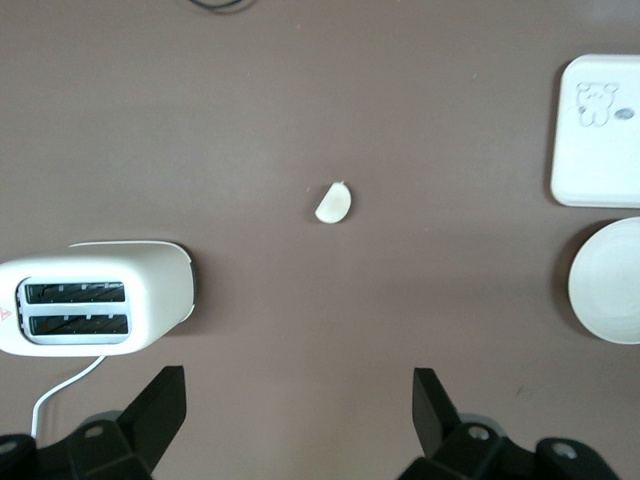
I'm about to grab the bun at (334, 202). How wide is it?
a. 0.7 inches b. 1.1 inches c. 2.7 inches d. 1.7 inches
d
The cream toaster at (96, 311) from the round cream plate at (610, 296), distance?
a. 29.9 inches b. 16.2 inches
a
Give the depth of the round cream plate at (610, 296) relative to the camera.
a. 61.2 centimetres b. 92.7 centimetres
a
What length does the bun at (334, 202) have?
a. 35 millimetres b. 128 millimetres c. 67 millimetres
c
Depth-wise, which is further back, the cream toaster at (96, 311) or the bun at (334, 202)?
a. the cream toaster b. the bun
b
